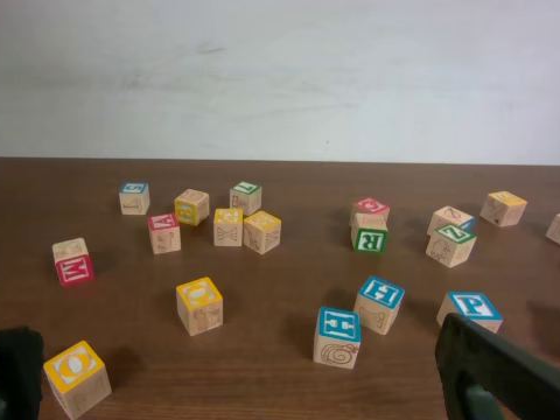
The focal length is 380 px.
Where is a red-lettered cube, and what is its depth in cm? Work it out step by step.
Location: (72, 263)
Edge pixels: (67, 241), (78, 283)
Size in pixels = √((78 − 67)² + (283 − 241)²) = 43 px
Real size ≈ 4.1 cm
Distance from the camera = focal length × real size / size in pixels = 380 × 4.1 / 43 = 36.2 cm
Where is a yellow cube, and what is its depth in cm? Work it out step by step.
Location: (263, 225)
Edge pixels: (260, 253), (263, 211)
Size in pixels = √((263 − 260)² + (253 − 211)²) = 42 px
Real size ≈ 4.5 cm
Distance from the camera = focal length × real size / size in pixels = 380 × 4.5 / 42 = 40.7 cm
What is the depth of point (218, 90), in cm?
56.9
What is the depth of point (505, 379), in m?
0.067
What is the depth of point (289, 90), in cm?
56.6
